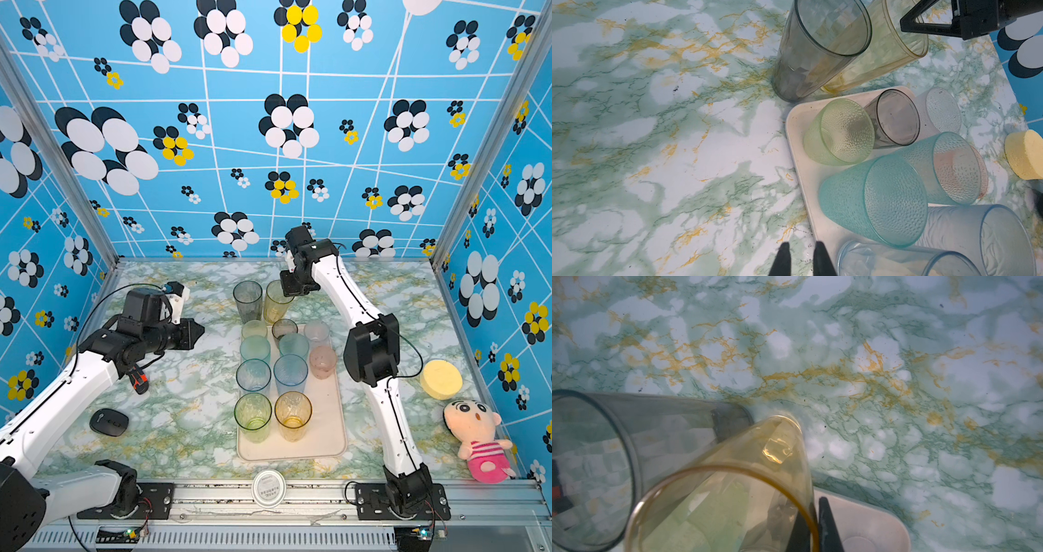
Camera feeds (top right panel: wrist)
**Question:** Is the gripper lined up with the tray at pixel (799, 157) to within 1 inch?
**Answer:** No.

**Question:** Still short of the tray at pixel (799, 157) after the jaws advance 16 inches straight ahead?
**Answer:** No.

